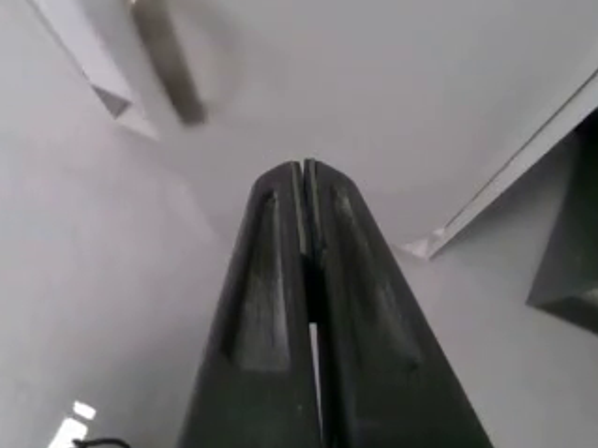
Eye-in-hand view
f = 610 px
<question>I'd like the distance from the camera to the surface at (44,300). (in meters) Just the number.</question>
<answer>1.014</answer>
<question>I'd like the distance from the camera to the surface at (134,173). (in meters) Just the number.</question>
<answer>1.048</answer>
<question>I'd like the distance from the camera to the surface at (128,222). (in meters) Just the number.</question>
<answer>1.032</answer>
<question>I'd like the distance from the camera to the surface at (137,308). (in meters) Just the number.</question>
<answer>1.005</answer>
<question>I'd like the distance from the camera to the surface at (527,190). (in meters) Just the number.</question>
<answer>1.032</answer>
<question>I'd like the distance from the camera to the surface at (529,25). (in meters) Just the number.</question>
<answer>0.370</answer>
